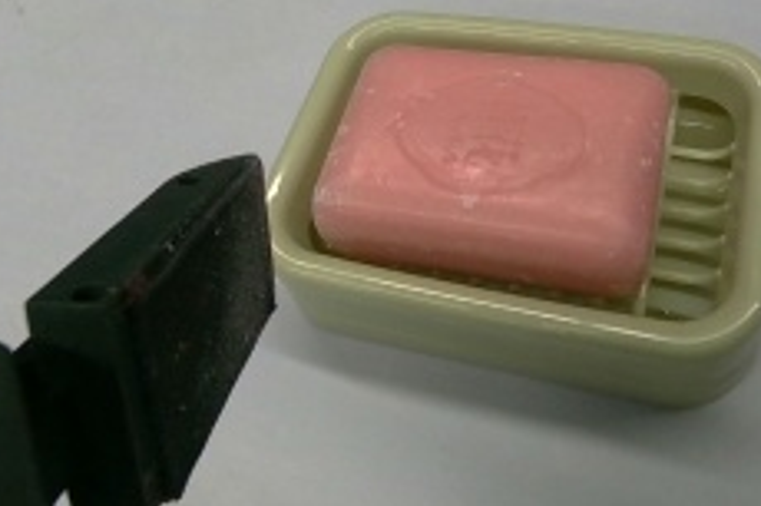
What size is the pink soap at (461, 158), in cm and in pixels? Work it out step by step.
True span ~ 7.4 cm
Opposite edges: (336, 140), (660, 187)
Span in pixels = sqrt((660 - 336)**2 + (187 - 140)**2) = 327 px
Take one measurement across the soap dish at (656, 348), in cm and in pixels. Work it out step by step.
True span ~ 8.9 cm
Opposite edges: (506, 367), (544, 25)
Span in pixels = sqrt((544 - 506)**2 + (367 - 25)**2) = 344 px
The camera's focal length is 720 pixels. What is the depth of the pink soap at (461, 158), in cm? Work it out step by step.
Depth = focal length * true span / span in pixels = 720 * 7.4 / 327 = 16.3 cm
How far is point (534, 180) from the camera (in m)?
0.155
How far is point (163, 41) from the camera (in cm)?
26.1
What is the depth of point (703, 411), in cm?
16.7
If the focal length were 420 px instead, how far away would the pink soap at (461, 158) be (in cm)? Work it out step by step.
Depth = focal length * true span / span in pixels = 420 * 7.4 / 327 = 9.5 cm
